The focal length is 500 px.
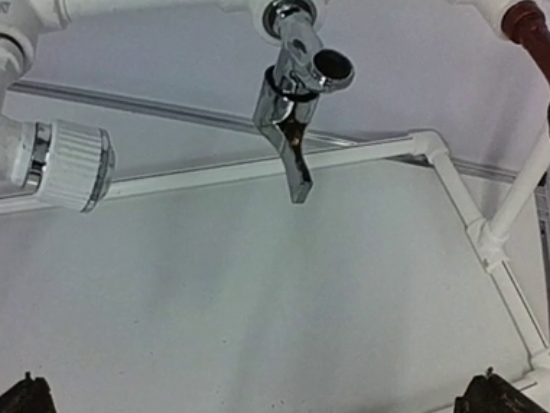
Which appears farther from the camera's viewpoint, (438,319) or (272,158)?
(272,158)

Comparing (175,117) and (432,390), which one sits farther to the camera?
(175,117)

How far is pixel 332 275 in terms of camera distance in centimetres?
59.9

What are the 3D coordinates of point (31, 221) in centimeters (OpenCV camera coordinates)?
(-33.2, 2.5, 62.4)

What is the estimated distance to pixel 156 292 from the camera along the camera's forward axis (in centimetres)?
57.1

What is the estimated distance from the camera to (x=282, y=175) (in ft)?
2.282

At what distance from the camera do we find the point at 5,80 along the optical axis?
0.201m

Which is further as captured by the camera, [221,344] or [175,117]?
[175,117]

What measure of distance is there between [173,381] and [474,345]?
34.5 cm

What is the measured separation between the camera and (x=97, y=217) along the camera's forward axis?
2.084 feet

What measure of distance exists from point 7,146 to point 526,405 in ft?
0.648

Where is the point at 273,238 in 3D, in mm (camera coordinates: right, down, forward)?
(-2, 41, 627)

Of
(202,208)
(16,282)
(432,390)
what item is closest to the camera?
(432,390)

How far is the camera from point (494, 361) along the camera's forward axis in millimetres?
533

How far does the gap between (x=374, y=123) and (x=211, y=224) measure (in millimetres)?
298

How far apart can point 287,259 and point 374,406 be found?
0.207 metres

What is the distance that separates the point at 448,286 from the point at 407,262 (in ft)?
0.199

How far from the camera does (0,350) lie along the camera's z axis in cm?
50.4

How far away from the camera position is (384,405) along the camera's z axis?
501mm

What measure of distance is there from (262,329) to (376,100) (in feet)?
1.225

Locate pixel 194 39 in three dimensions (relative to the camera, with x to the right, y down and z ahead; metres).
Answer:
(-0.120, -0.247, 0.702)

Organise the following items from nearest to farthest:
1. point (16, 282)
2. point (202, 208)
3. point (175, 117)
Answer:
point (16, 282), point (202, 208), point (175, 117)

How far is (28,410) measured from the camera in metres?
0.083
